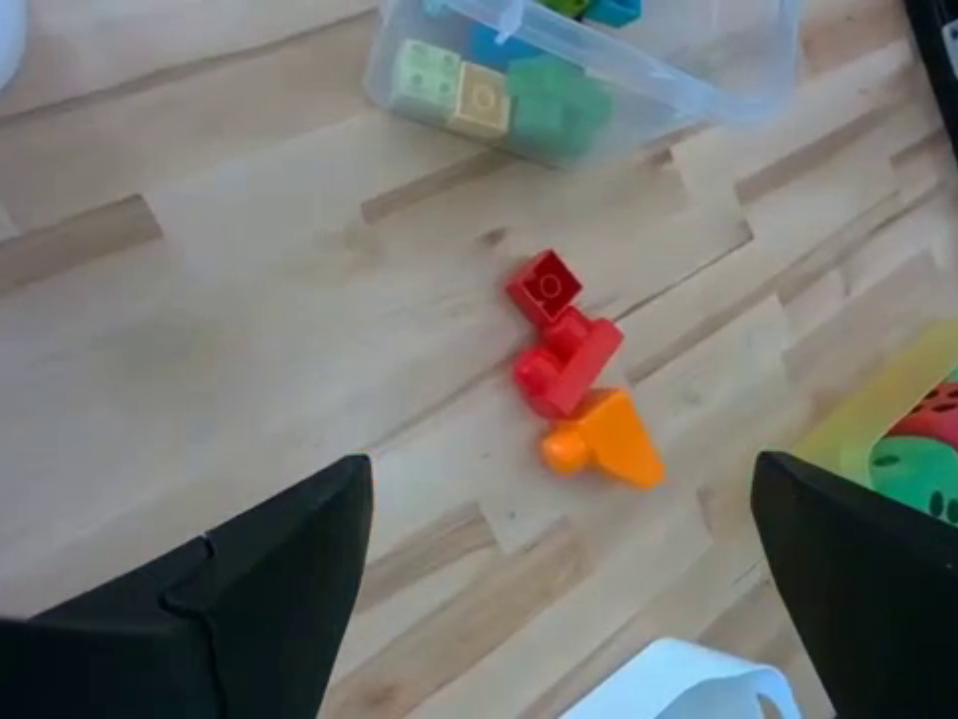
gripper to the orange block seen at (599, 440): go left or go right? Reply in plain English. Pretty sure it's right.
By how much should the gripper move forward to bring its tips level with the orange block seen at (599, 440)? Answer in inches. Reply in plain English. About 9.7 inches.
In the direction the gripper is pointing, how far off is the lime green block seen at (919, 470)? Answer in inches. Reply in plain English. It's 11.9 inches.
